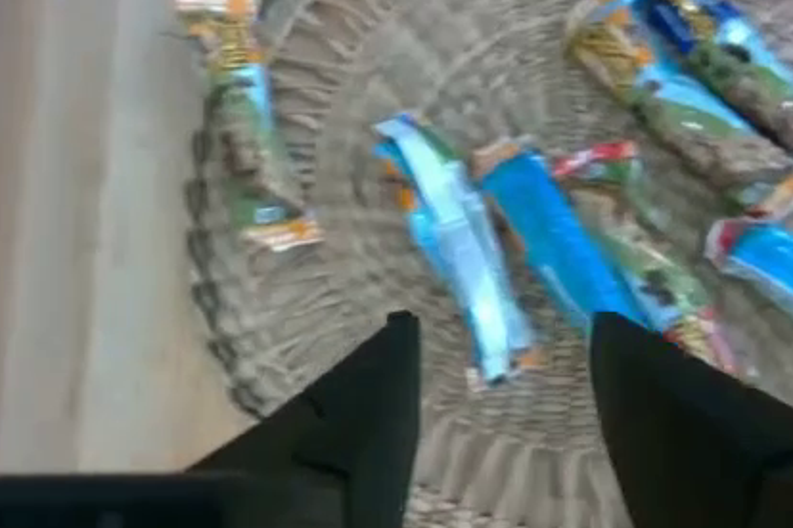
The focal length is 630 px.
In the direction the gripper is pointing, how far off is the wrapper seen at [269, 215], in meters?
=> Approximately 0.171 meters.
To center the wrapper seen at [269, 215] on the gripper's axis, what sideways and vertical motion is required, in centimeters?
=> 9.6 centimeters left / 3.4 centimeters down.
